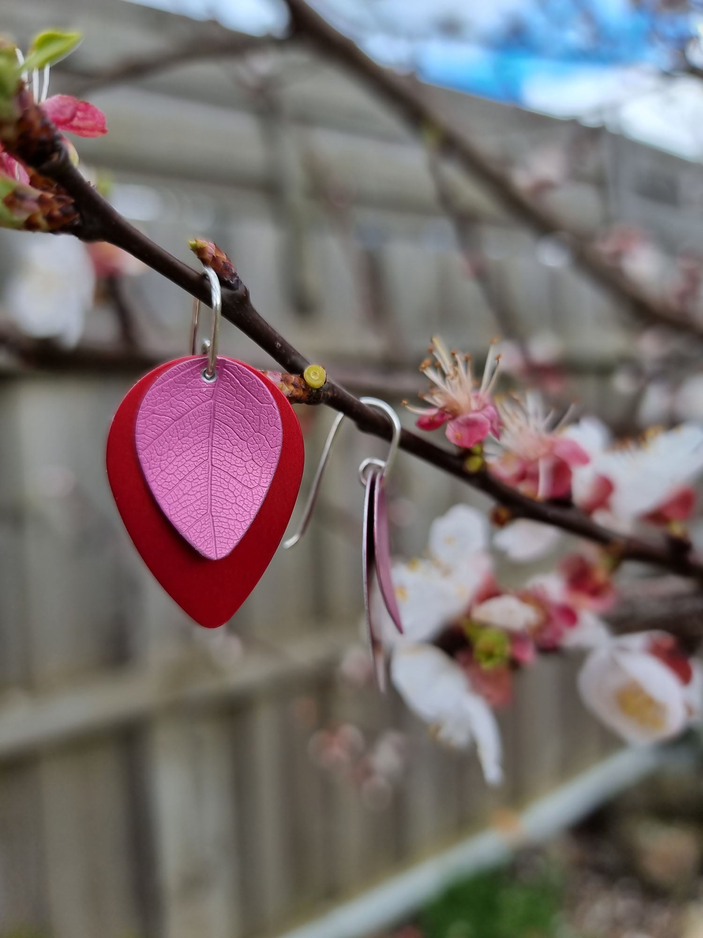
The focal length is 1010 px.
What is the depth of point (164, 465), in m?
0.16
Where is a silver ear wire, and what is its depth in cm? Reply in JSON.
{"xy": [362, 467], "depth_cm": 19.0}
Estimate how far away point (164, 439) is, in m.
0.16
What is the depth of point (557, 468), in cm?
20.9
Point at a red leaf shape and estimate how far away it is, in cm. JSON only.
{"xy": [170, 548], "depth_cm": 15.8}
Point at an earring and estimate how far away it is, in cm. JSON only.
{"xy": [205, 472], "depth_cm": 15.7}
